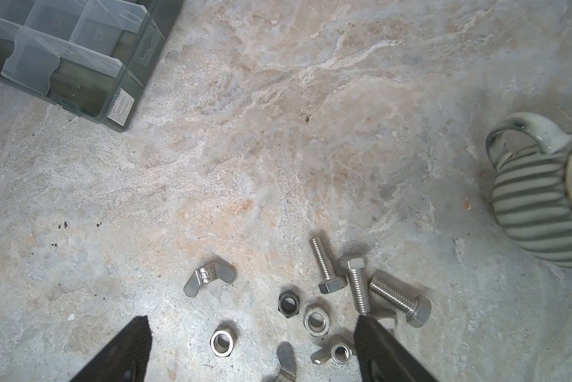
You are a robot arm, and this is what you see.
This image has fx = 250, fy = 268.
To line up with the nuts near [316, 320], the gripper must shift right.
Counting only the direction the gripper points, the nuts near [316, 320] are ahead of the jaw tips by eleven centimetres.
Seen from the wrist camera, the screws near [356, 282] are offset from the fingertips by ten centimetres to the right.
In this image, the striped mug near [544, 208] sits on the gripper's right.
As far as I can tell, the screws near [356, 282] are twenty-four centimetres from the camera.
